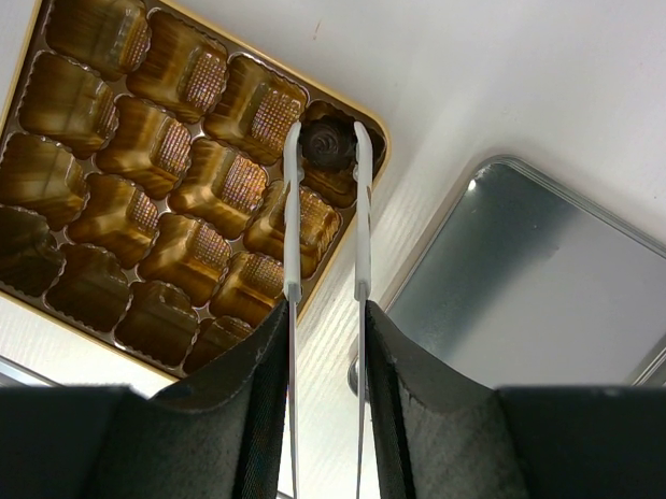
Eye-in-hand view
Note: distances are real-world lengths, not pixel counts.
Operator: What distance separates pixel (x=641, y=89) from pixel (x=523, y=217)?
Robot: ~9.7 cm
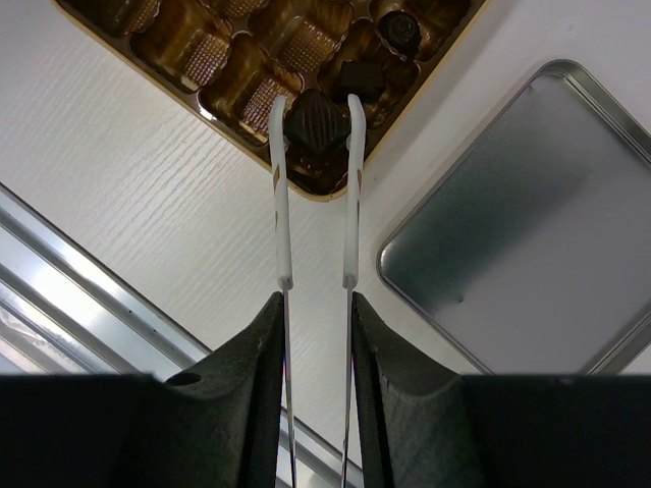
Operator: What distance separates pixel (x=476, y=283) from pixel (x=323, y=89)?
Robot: ~16.4 cm
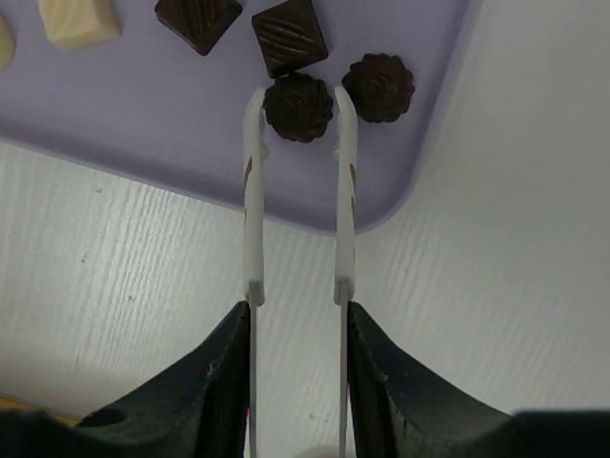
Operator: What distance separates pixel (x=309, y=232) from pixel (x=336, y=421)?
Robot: ~9.7 cm
